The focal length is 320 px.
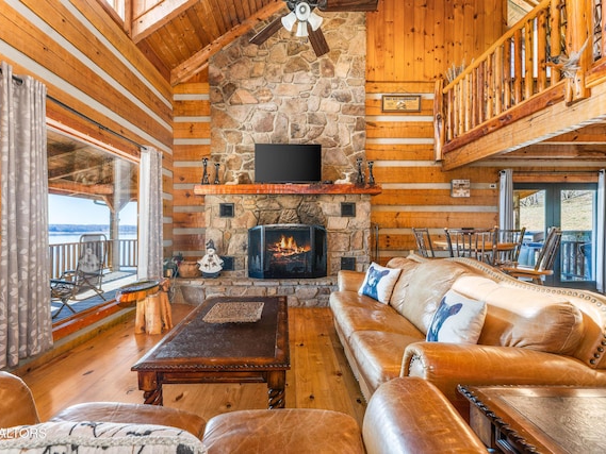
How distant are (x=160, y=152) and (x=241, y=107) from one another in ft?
4.89

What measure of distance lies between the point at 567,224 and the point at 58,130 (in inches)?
287

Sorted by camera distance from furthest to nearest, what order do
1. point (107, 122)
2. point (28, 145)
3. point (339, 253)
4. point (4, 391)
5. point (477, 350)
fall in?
point (339, 253) > point (107, 122) > point (28, 145) > point (477, 350) > point (4, 391)

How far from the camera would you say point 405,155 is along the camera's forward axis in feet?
17.6

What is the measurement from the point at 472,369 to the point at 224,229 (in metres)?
4.08

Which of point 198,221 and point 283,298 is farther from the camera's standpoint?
point 198,221

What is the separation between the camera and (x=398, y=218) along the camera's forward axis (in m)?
5.38

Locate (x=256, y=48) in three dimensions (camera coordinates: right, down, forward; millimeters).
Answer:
(-753, -2847, 5071)

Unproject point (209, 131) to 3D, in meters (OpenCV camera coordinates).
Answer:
(-1.55, -1.58, 5.23)

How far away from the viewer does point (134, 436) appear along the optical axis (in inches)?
16.9

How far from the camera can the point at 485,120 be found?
400 cm

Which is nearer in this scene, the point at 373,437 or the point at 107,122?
the point at 373,437

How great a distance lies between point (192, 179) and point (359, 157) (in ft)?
9.01

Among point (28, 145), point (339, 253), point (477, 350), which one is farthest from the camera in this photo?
point (339, 253)

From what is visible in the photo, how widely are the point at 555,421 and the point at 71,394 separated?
2546mm

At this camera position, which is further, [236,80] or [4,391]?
[236,80]

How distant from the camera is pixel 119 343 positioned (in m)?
3.02

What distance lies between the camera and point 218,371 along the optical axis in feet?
5.15

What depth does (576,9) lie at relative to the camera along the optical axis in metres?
2.68

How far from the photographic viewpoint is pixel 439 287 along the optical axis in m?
2.21

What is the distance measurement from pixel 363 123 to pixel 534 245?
3.58 m

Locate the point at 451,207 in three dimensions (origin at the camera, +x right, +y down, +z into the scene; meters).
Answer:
(2.43, -0.32, 5.38)

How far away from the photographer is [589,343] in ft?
4.40
